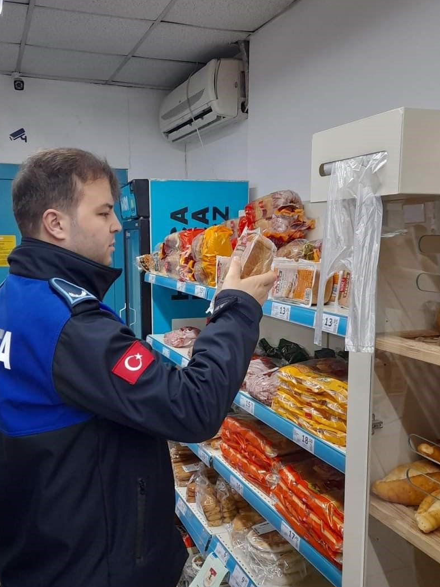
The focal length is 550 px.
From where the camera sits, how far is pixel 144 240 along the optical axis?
10.8ft

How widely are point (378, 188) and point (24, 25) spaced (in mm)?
2894

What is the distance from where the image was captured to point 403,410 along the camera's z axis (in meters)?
1.25

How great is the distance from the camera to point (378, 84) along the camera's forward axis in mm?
2298

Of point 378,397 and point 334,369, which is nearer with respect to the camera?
point 378,397

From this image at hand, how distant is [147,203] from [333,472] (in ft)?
6.48

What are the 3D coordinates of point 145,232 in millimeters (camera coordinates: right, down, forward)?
(-447, -359, 3278)

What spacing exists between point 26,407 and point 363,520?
2.72ft

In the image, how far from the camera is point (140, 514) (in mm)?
1362

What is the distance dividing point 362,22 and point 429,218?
1.52 metres

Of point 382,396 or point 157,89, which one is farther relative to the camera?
point 157,89

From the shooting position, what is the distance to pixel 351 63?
96.9 inches

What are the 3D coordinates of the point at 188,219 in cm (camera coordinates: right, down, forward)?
(-19, -44, 330)

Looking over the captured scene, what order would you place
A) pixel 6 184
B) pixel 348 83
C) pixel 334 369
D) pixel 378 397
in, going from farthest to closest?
pixel 6 184 > pixel 348 83 > pixel 334 369 > pixel 378 397

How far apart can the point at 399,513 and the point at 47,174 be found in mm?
1169

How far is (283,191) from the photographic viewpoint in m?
2.63

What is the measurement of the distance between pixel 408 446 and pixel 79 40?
10.5 feet

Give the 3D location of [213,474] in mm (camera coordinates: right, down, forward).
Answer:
(-35, 936, 2776)

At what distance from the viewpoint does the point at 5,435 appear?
1.33 meters

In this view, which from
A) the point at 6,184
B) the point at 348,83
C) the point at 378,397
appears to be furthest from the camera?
the point at 6,184

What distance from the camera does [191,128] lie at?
4117 millimetres

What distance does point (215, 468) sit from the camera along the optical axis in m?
2.38
